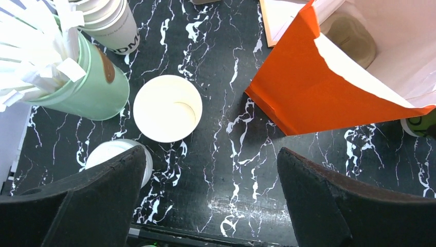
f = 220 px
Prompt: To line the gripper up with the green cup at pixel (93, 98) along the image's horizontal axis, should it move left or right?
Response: Left

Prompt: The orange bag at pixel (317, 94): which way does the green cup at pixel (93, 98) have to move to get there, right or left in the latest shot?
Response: Right

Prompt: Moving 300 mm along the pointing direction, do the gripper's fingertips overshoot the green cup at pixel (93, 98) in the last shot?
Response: Yes

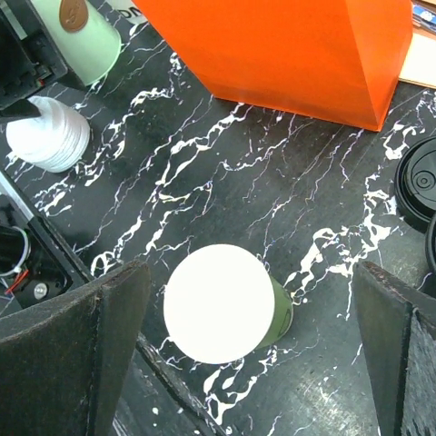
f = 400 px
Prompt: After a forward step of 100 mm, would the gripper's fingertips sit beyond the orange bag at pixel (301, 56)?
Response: No

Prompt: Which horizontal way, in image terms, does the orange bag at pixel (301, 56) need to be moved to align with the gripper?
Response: Left

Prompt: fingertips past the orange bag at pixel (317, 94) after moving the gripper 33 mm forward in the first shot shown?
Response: No

